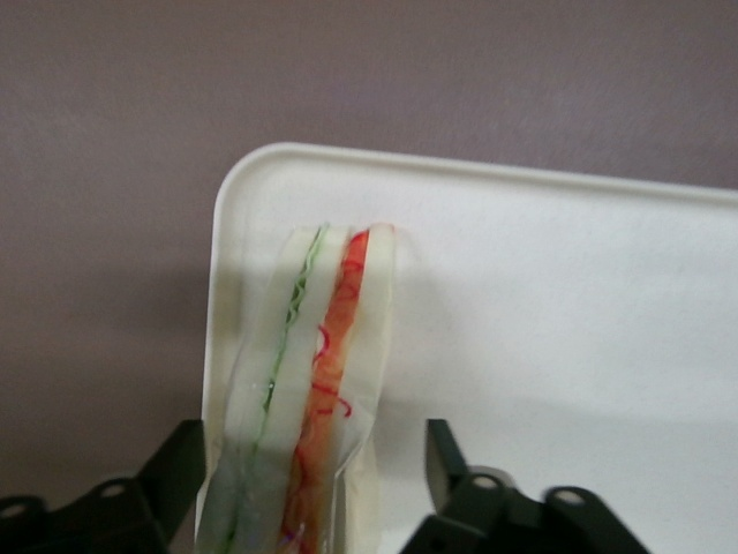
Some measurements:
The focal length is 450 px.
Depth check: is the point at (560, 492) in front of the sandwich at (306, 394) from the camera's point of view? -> yep
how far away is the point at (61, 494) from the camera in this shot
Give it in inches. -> 9.7in
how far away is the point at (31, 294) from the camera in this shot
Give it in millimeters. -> 232mm
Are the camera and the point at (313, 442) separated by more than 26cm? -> nope
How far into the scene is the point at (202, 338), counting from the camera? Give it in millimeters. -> 225mm
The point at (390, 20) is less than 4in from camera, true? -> nope
